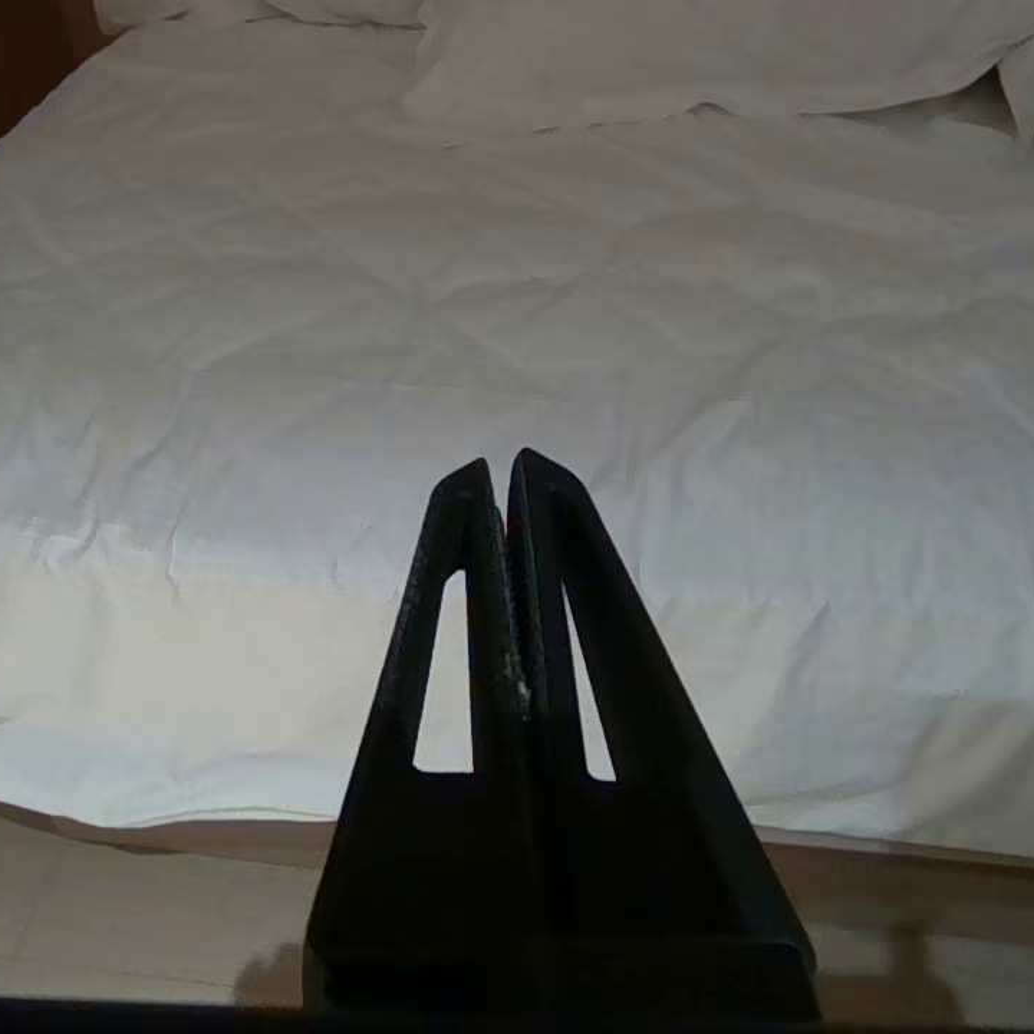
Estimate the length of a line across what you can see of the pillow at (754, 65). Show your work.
True span ≈ 58.2 cm
Edge pixels: (420, 65), (993, 65)
Span in the image = 993 − 420 = 573 px
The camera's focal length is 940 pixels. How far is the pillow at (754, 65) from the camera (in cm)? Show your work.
Depth = focal length × true span / span in the image = 940 × 58.2 / 573 = 95.5 cm
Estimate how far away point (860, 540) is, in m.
0.550
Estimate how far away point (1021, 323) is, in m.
0.694
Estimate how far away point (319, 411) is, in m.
0.633
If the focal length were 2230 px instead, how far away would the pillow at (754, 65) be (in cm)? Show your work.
Depth = focal length × true span / span in the image = 2230 × 58.2 / 573 = 226.5 cm
